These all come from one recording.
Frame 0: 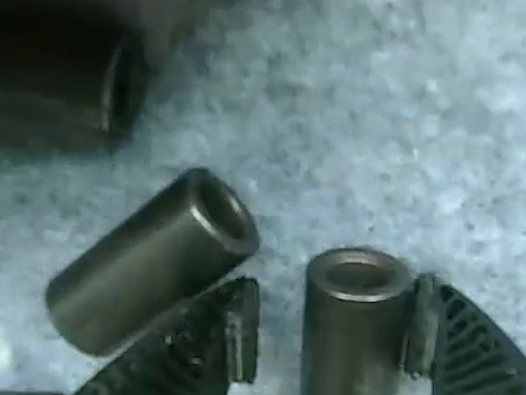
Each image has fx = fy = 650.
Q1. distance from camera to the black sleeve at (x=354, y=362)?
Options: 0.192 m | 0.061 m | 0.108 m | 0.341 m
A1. 0.108 m

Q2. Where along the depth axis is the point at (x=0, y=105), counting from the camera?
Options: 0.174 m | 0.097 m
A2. 0.097 m

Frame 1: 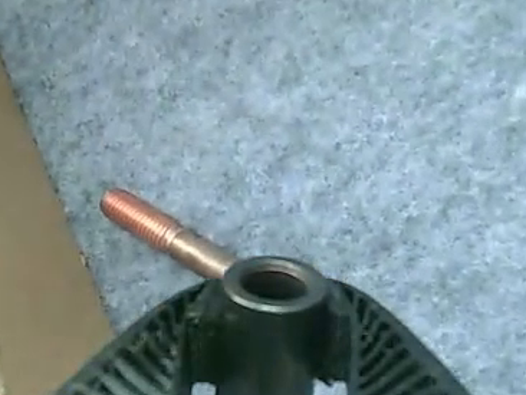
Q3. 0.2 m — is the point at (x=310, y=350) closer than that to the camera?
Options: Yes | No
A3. Yes

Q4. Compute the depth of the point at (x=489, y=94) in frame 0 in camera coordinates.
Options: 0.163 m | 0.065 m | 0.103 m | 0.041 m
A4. 0.103 m

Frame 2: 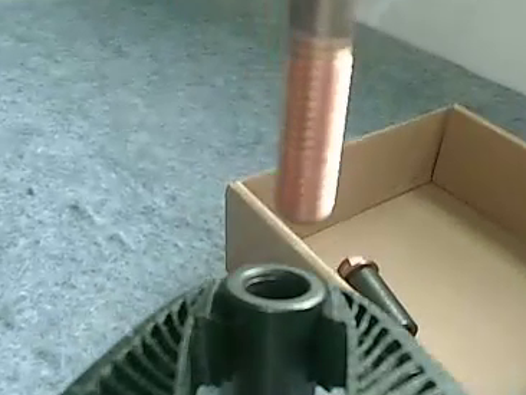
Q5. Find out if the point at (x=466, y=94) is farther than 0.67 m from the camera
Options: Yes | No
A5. No

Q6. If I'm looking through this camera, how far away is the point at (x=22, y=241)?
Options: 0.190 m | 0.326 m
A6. 0.326 m

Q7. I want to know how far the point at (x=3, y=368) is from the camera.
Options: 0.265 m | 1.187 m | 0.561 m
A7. 0.265 m

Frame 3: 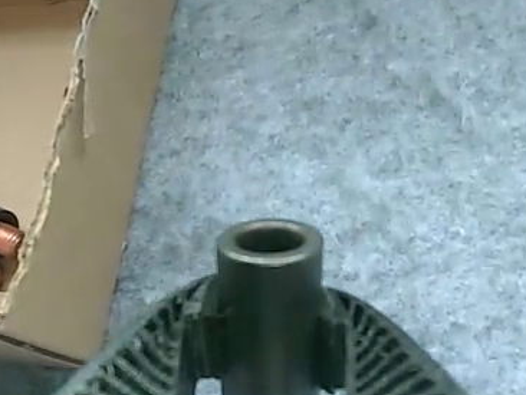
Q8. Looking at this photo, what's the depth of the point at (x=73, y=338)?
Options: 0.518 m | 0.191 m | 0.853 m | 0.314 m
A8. 0.191 m

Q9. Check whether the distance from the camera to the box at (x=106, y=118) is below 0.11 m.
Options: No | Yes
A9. No

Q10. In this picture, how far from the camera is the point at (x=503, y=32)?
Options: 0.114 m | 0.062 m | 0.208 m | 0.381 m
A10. 0.208 m

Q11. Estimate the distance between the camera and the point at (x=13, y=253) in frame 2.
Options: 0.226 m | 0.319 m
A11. 0.319 m

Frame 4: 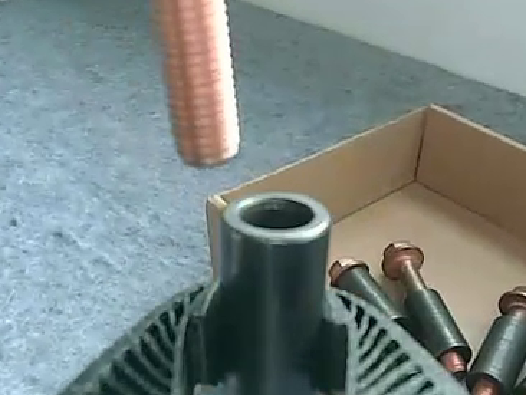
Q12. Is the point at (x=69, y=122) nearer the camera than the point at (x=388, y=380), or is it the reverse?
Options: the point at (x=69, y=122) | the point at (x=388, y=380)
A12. the point at (x=388, y=380)

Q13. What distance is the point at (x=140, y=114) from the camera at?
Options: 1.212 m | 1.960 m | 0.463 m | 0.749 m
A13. 0.463 m

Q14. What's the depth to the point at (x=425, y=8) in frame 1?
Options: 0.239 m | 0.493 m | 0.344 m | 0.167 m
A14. 0.167 m

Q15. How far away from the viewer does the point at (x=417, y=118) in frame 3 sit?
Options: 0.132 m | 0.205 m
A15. 0.205 m

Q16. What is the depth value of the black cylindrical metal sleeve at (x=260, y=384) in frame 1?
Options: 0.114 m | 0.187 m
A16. 0.114 m

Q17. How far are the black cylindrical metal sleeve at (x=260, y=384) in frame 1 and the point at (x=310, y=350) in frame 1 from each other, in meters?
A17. 0.010 m

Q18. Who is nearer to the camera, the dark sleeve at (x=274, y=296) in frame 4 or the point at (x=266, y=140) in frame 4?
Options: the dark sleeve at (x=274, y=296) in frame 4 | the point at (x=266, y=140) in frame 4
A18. the dark sleeve at (x=274, y=296) in frame 4

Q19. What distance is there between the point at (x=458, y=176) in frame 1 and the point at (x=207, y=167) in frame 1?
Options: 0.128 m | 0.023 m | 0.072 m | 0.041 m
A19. 0.072 m

